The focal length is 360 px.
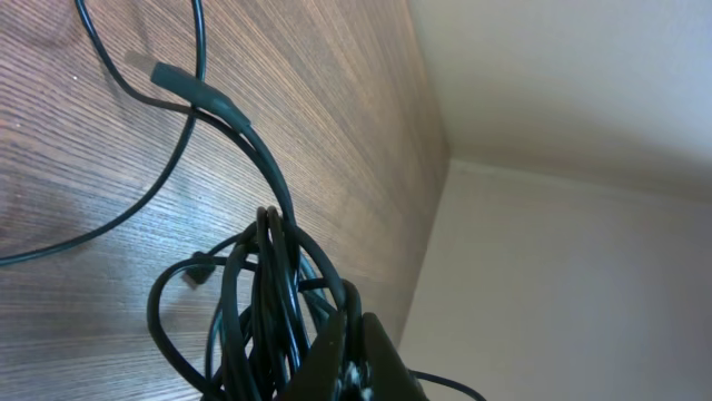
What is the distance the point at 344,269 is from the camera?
0.512 m

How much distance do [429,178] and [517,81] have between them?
0.950 ft

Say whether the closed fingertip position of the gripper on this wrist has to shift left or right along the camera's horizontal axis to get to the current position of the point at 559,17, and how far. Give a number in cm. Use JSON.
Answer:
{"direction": "right", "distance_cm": 26.4}

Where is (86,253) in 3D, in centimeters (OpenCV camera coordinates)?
(-14.7, 2.8, 19.4)

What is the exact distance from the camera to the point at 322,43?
0.346m

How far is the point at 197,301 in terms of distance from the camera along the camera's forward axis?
0.274m

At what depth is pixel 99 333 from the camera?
21.0 cm

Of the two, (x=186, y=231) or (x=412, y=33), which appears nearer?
(x=186, y=231)

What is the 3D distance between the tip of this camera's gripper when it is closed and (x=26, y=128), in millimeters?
174

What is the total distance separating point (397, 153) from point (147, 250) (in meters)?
0.441

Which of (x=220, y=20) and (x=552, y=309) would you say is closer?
(x=220, y=20)

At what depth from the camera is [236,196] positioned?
0.946ft

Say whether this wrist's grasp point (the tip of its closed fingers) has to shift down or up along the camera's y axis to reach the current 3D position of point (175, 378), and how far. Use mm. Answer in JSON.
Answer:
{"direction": "down", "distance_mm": 100}

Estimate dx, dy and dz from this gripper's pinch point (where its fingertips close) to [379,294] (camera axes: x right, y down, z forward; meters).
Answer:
(0.045, 0.142, 0.589)

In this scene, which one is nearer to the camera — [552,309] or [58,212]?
[58,212]

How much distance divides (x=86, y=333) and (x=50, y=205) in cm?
7.9

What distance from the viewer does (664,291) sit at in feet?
2.574

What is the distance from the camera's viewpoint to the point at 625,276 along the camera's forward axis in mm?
816

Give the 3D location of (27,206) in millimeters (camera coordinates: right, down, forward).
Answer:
(-154, 2, 166)

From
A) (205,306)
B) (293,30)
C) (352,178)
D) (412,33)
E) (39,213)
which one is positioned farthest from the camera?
(412,33)

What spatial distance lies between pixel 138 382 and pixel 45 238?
4.85 inches

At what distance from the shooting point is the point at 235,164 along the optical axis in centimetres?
27.9

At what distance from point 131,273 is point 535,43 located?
0.569 metres

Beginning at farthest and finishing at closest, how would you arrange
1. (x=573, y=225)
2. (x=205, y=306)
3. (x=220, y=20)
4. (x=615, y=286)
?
(x=573, y=225)
(x=615, y=286)
(x=205, y=306)
(x=220, y=20)

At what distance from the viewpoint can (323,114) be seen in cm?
37.5

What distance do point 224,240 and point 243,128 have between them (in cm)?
18.7

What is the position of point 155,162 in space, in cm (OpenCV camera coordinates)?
(-12.3, -2.4, 21.9)
